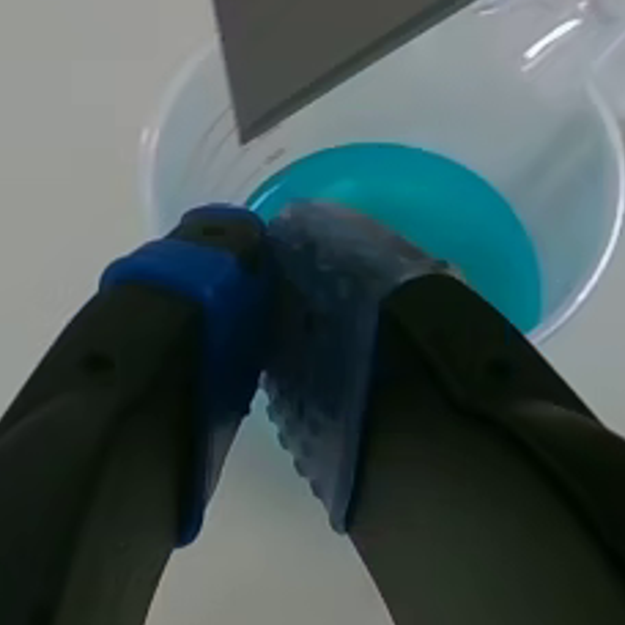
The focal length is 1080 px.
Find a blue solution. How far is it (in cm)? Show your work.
Location: (418, 193)
Endpoints: (294, 162), (538, 267)
Span in the image = √((538 - 294)² + (267 - 162)²) = 266 px
Physical span ≈ 6.7 cm
Distance = focal length · physical span / span in the image = 1080 · 6.7 / 266 = 27.2 cm
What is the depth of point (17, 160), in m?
0.327
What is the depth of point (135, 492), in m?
0.090
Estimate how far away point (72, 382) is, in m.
0.091
